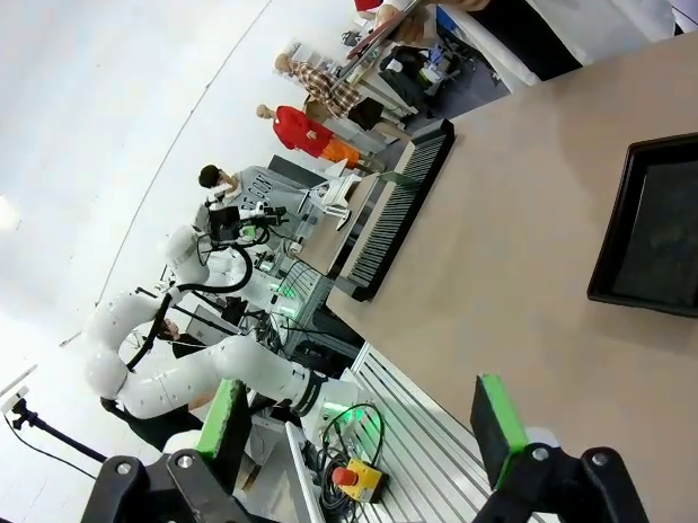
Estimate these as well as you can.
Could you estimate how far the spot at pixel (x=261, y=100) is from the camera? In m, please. Its depth is about 4.846 m.
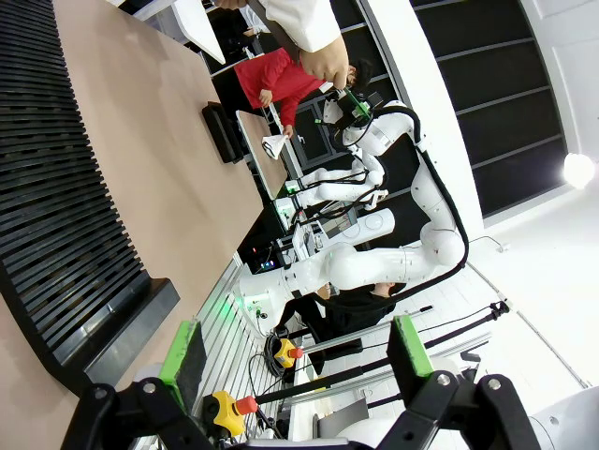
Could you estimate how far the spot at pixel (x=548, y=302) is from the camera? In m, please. Its depth is about 2.927 m.
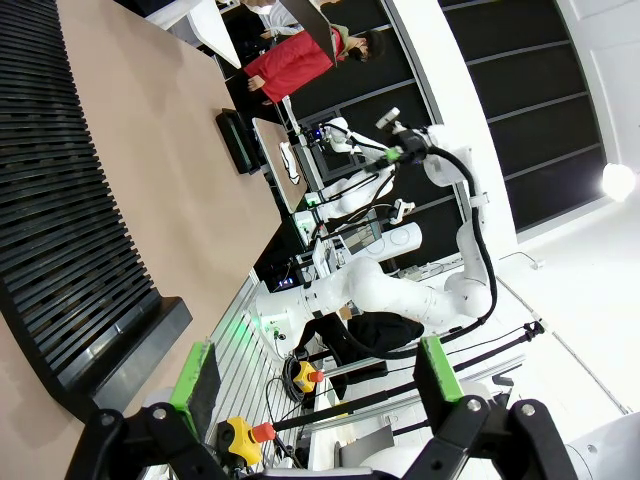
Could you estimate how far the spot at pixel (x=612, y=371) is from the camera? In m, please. Its depth is about 2.219 m.
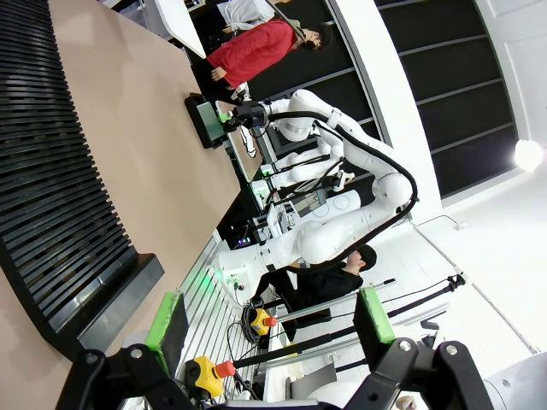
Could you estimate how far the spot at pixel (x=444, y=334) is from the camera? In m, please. Its depth is about 2.719 m.
